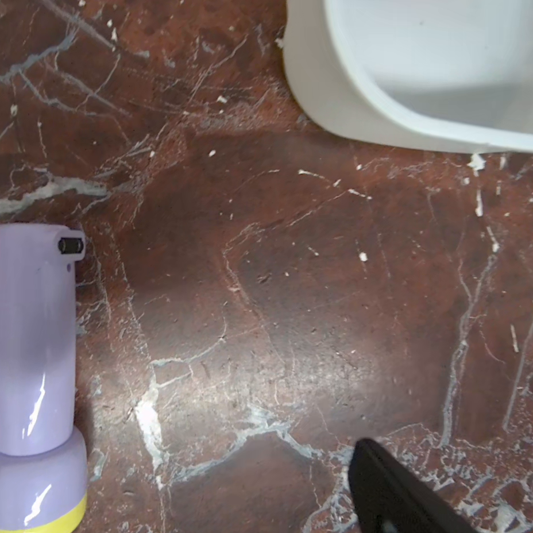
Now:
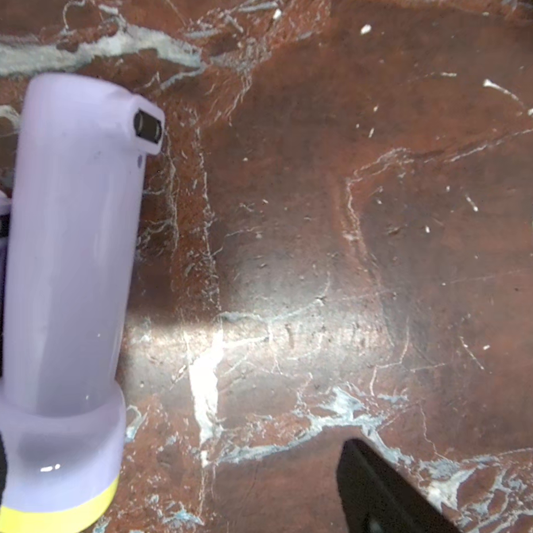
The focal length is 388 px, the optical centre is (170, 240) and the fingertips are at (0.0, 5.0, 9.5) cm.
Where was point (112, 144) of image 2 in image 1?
[47, 261]
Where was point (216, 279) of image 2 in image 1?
[143, 336]
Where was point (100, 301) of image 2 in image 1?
[55, 368]
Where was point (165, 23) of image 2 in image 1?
[79, 172]
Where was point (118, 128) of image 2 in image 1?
[49, 251]
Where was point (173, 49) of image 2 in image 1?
[87, 187]
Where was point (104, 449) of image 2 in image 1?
[71, 476]
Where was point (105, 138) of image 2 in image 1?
[41, 259]
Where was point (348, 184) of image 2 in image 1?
[223, 253]
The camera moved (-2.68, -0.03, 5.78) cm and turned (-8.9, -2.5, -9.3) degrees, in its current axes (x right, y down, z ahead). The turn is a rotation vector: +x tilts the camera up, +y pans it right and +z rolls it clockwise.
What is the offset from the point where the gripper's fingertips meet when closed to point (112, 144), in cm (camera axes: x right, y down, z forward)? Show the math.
Match in image 1: (47, 261)
Lens distortion: small
Corrected for the turn = (47, 261) rotated by (8.9, 2.5, 9.3) degrees = (68, 182)
Shift in x = 68 − 112 = -44 px
Pixels from centre = 68 − 170 = -102 px
Depth = (focal length × move right − pixels from centre × move ahead) ÷ shift = (388 × (-2.68) − (-102) × 5.78) ÷ (-44) = (-1039.84 − (-589.56)) ÷ (-44) = -450.28 ÷ (-44) = 10.2 cm
Right of the camera = (x − centre x) × depth ÷ focal length = (112 − 170) × 10.2 ÷ 388 = -1.5 cm
Down from the camera = (y − centre y) × depth ÷ focal length = (144 − 240) × 10.2 ÷ 388 = -2.5 cm
From the fingertips = (right, down, depth) − fingertips = (-1.5, -2.5, 10.2) − (0.0, 5.0, 9.5) = (-1.5, -7.5, 0.7) cm
Would the fingertips close on that exact spot? no
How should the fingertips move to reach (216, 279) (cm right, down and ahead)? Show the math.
Match in image 1: (143, 336)
Lens distortion: small
Corrected for the turn = (143, 336) rotated by (8.9, 2.5, 9.3) degrees = (150, 270)
Shift in x = 150 − 216 = -66 px
Pixels from centre = 150 − 170 = -20 px
Depth = (focal length × move right − pixels from centre × move ahead) ÷ shift = (388 × (-2.68) − (-20) × 5.78) ÷ (-66) = (-1039.84 − (-115.6)) ÷ (-66) = -924.24 ÷ (-66) = 14.0 cm
Right of the camera = (x − centre x) × depth ÷ focal length = (216 − 170) × 14.0 ÷ 388 = 1.7 cm
Down from the camera = (y − centre y) × depth ÷ focal length = (279 − 240) × 14.0 ÷ 388 = 1.4 cm
From the fingertips = (right, down, depth) − fingertips = (1.7, 1.4, 14.0) − (0.0, 5.0, 9.5) = (1.7, -3.6, 4.5) cm
Would the fingertips close on that exact spot? no
